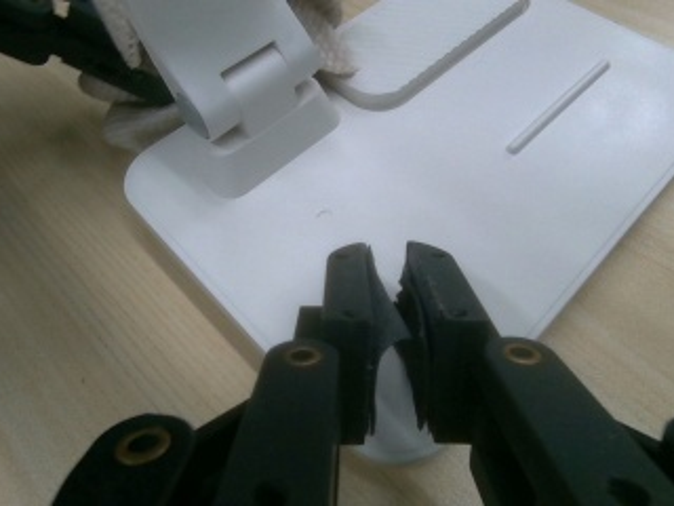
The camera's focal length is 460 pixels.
- Could you estimate how far the hinge block at pixel column 247, row 95 is from the camera?
Options: 23 cm | 12 cm
- 12 cm
- Find the distance between the surface at column 325, row 104 and the cloth at pixel column 125, row 121.
Options: 16 cm | 4 cm | 8 cm | 2 cm
- 8 cm
- For this image, determine the depth of the cloth at pixel column 125, row 121.
Options: 16 cm | 136 cm | 67 cm | 33 cm
- 16 cm
- Can you tell me whether the surface at column 325, row 104 or the surface at column 382, row 367 is closer to the camera?
Options: the surface at column 325, row 104 | the surface at column 382, row 367
- the surface at column 382, row 367
- How far off is the surface at column 590, row 112 from whoever took this picture?
Options: 14 cm | 48 cm | 87 cm | 26 cm
- 14 cm
- How far does the surface at column 567, row 380 lie from the point of view of this shot?
Options: 6 cm | 11 cm
- 6 cm
- Depth estimate for the surface at column 104, row 49, please.
Options: 22 cm | 9 cm | 6 cm | 14 cm
- 14 cm
- how far away is the surface at column 22, row 310 from the camera in this shot
Options: 23 cm | 39 cm | 14 cm
- 14 cm
